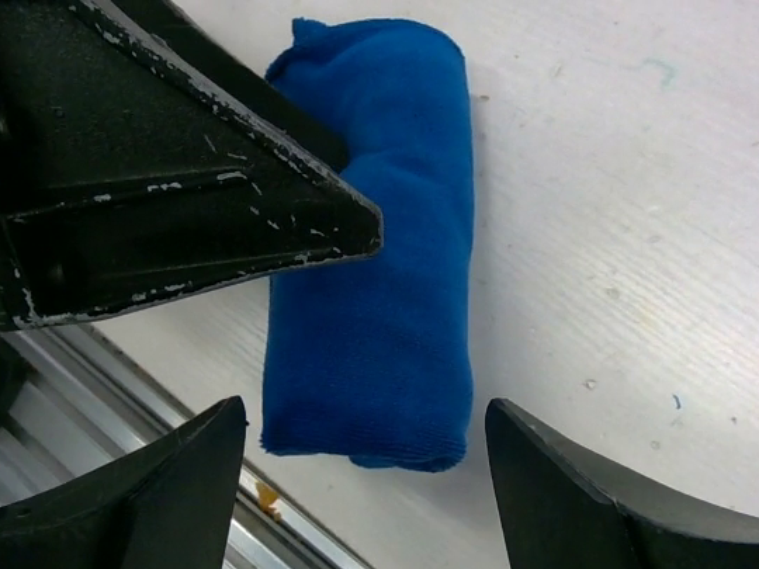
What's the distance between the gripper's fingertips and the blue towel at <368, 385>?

About 12 mm from the blue towel at <368, 385>.

